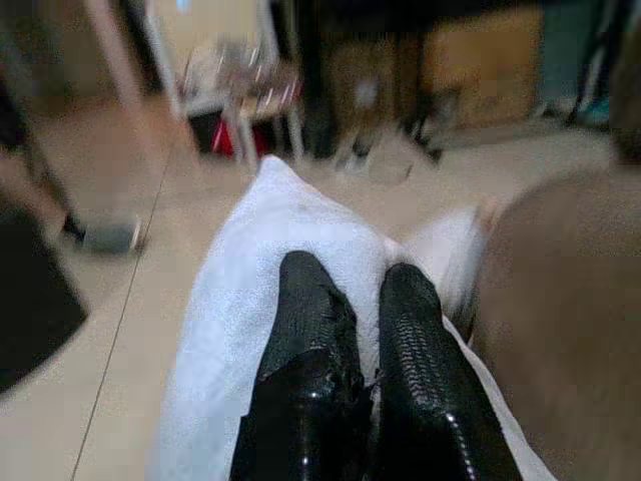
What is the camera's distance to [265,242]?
10.6 cm

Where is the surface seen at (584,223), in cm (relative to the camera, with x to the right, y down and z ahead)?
(24.4, -1.2, 37.7)

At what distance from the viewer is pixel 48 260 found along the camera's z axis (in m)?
0.936

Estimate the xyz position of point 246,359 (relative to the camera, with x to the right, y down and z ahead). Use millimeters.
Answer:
(-17, 28, 95)

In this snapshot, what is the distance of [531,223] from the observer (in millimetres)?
408

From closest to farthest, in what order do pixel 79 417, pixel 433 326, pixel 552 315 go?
1. pixel 433 326
2. pixel 552 315
3. pixel 79 417

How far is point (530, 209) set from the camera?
43.5 centimetres

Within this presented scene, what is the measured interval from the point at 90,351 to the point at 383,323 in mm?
1024

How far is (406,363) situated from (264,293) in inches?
1.83

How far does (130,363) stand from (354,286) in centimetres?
92.7

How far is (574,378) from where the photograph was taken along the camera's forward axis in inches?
10.24

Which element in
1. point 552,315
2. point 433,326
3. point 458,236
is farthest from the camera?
point 458,236

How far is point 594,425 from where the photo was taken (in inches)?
9.29

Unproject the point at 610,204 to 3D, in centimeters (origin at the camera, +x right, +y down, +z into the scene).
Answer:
(28.0, -3.1, 39.5)

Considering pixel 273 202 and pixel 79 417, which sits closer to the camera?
pixel 273 202

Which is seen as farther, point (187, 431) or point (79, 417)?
point (79, 417)

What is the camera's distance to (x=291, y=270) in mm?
82

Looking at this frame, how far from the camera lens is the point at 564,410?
25.2 cm

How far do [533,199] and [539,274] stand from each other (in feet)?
0.476

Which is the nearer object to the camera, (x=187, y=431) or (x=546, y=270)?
(x=187, y=431)

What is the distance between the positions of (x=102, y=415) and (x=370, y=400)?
90.0 centimetres

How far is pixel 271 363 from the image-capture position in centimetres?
6.2
